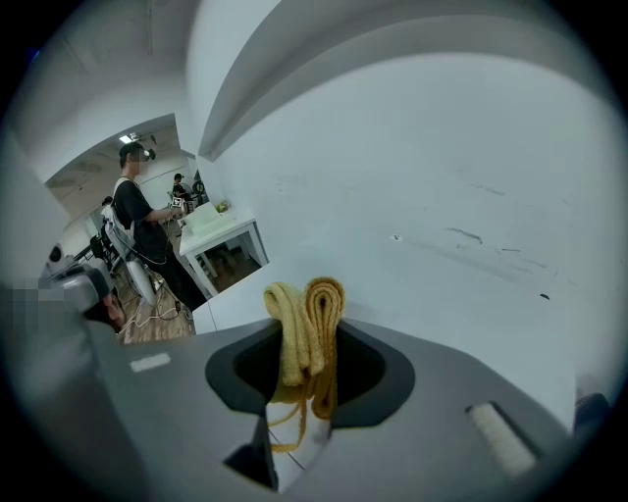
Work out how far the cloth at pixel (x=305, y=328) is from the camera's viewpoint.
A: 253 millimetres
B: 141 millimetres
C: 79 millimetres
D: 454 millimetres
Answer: C: 79 millimetres
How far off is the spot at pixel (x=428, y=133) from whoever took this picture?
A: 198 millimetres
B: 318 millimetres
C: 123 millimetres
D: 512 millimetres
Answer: A: 198 millimetres
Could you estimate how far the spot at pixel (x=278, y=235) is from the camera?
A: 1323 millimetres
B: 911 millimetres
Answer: B: 911 millimetres
